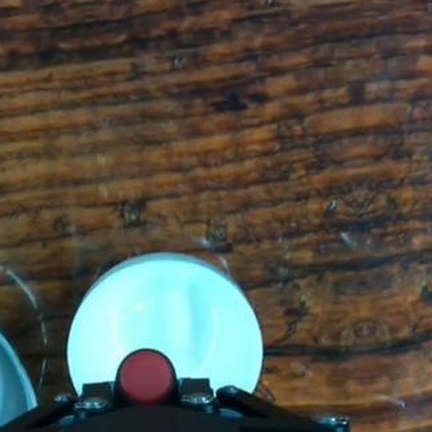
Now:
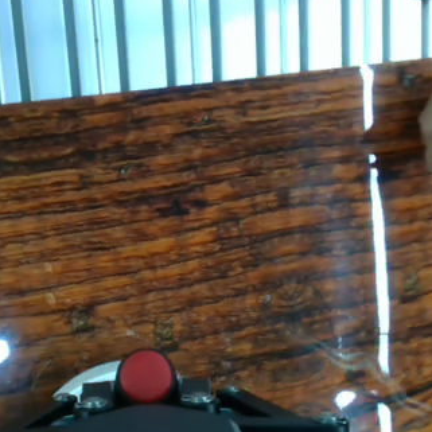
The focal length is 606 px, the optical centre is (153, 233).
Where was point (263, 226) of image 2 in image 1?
[330, 125]
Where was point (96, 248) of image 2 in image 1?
[148, 142]
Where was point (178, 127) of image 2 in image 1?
[238, 11]
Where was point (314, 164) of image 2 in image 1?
[395, 55]
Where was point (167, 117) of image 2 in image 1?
[226, 1]
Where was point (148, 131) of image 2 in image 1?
[205, 16]
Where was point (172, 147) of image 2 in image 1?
[231, 34]
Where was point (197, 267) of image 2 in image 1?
[254, 167]
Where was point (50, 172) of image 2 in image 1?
[103, 62]
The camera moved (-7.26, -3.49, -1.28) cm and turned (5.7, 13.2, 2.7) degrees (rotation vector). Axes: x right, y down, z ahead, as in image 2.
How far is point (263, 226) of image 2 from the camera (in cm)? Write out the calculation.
Same point in image 1: (330, 125)
Lens distortion: small
Corrected for the turn = (330, 125) rotated by (-5.7, -13.2, -2.7) degrees = (181, 185)
Disparity in x = 181 - 263 = -82 px
Pixels from centre = 181 - 153 = 28 px
Depth = (focal length × move right - pixels from centre × move ahead) / disparity = (606 × (-7.26) - 28 × (-1.28)) / (-82) = (-4399.56 - (-35.84)) / (-82) = -4363.72 / (-82) = 53.2 cm
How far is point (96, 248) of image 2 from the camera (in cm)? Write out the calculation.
Same point in image 1: (148, 142)
Lens distortion: small
Corrected for the turn = (148, 142) rotated by (-5.7, -13.2, -2.7) degrees = (3, 205)
Disparity in x = 3 - 96 = -93 px
Pixels from centre = 3 - 153 = -150 px
Depth = (focal length × move right - pixels from centre × move ahead) / disparity = (606 × (-7.26) - (-150) × (-1.28)) / (-93) = (-4399.56 - 192) / (-93) = -4591.56 / (-93) = 49.4 cm
